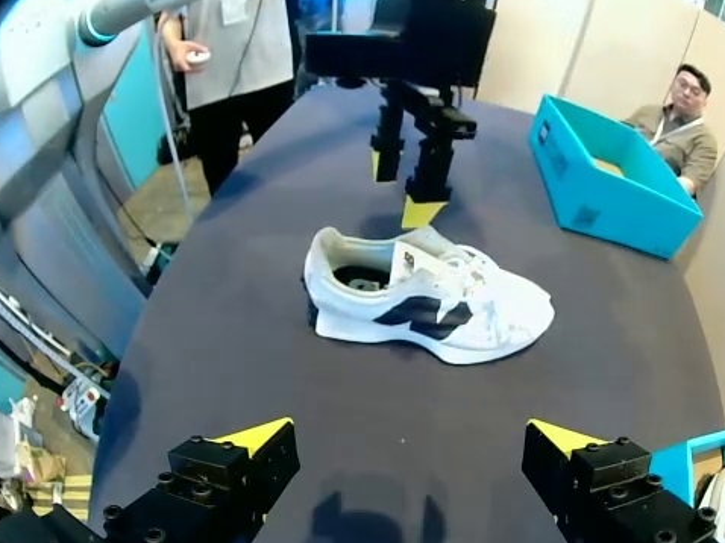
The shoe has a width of 127 mm.
